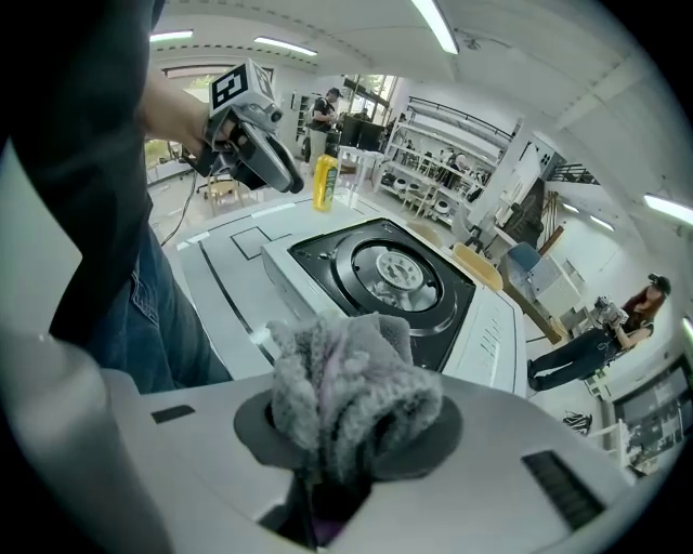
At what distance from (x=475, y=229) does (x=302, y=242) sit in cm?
203.4

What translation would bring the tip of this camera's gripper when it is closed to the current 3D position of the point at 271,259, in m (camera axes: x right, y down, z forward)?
(-0.090, -0.078, 0.085)

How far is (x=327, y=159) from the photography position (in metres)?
0.351

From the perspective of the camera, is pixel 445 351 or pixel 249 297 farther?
pixel 249 297

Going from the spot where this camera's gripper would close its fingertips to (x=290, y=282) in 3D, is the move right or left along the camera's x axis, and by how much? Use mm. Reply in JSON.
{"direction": "left", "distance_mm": 57}

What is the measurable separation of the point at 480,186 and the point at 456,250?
123.60 inches

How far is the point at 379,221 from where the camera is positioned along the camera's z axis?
310 millimetres

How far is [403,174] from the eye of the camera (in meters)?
3.240

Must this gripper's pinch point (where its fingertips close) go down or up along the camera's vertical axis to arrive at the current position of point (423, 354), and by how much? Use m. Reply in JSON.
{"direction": "down", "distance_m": 0.024}

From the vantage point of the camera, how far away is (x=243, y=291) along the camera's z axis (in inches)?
9.31

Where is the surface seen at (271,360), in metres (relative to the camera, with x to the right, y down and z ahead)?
(-0.100, 0.105, 0.185)

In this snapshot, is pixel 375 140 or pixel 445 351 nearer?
pixel 445 351

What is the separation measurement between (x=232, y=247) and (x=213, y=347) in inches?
8.10

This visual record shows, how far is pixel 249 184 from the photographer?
0.216 metres

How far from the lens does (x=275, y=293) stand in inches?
9.84

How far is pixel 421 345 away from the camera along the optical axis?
15.5 cm

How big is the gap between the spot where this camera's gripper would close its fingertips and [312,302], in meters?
0.069

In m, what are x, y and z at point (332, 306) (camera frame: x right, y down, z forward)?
(-0.016, 0.028, 0.163)

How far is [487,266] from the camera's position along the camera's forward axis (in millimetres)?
407

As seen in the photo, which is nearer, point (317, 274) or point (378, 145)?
point (317, 274)

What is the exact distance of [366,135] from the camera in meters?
2.181

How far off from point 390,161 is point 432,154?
90.0 centimetres

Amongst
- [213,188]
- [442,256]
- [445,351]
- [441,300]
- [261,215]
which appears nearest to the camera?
[445,351]

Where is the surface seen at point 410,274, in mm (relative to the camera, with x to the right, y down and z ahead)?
(87, -7, 221)

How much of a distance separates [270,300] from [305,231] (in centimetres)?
20.6

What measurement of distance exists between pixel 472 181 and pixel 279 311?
360.2 centimetres

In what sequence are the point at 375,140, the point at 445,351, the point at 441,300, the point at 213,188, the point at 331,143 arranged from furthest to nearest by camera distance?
1. the point at 375,140
2. the point at 213,188
3. the point at 331,143
4. the point at 441,300
5. the point at 445,351
